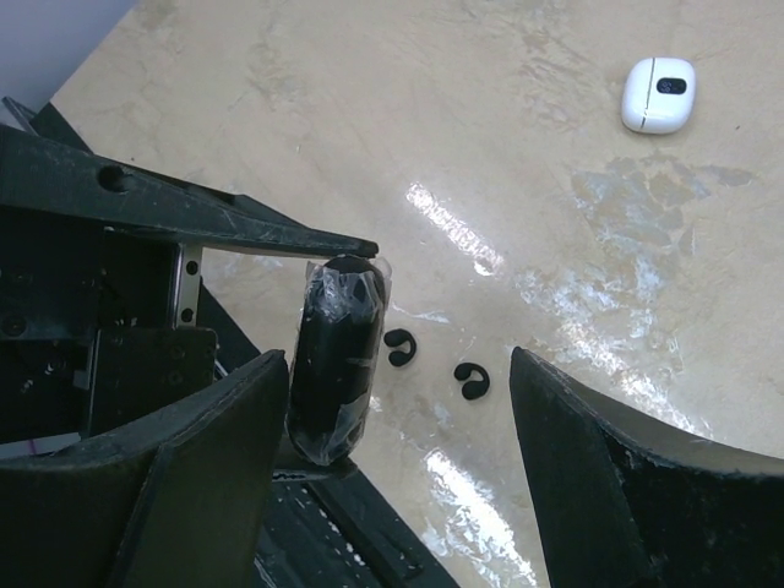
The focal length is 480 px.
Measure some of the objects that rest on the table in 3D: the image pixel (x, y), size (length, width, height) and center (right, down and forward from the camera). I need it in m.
- white earbud case: [659, 93], [0.050, 0.044, 0.024], [0.185, -0.135, 0.335] m

